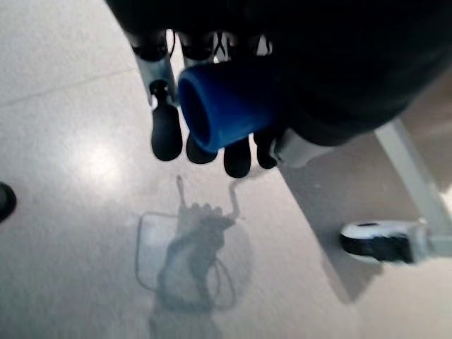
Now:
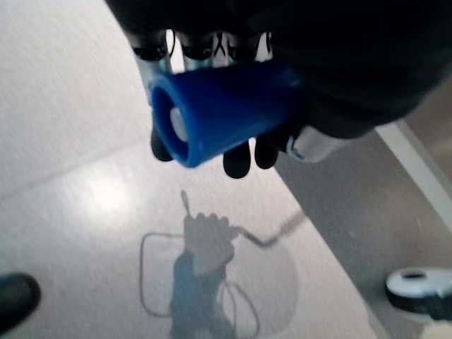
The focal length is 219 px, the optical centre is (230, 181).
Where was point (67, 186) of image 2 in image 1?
[44, 107]
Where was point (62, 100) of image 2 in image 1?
[44, 26]
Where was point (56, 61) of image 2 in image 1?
out of view
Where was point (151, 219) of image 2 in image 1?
[125, 149]
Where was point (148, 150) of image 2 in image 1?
[126, 84]
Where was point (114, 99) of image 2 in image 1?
[95, 31]
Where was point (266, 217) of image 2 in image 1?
hidden
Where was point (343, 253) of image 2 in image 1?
[306, 202]
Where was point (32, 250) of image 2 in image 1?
[9, 161]
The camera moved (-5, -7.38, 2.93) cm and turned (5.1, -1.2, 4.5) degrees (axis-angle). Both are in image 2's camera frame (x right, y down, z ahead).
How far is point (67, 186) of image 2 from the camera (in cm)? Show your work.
Same point in image 1: (44, 107)
Lens distortion: small
With the camera's turn undone = (44, 107) rotated by (-5.1, 1.2, -4.5) degrees = (52, 143)
Shift in y = 143 - 186 = -43 px
Pixels from centre = 143 - 181 = -38 px
Depth = (focal length * move down - pixels from centre * move ahead) / shift = (219 * (-7.38) - (-38) * 2.93) / (-43) = (-1616.22 - (-111.34)) / (-43) = -1504.88 / (-43) = 35.0 cm
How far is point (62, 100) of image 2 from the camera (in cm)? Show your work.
Same point in image 1: (44, 26)
Lens distortion: small
With the camera's turn undone = (44, 26) rotated by (-5.1, 1.2, -4.5) degrees = (51, 69)
Shift in y = 69 - 100 = -31 px
Pixels from centre = 69 - 181 = -112 px
Depth = (focal length * move down - pixels from centre * move ahead) / shift = (219 * (-7.38) - (-112) * 2.93) / (-31) = (-1616.22 - (-328.16)) / (-31) = -1288.06 / (-31) = 41.6 cm
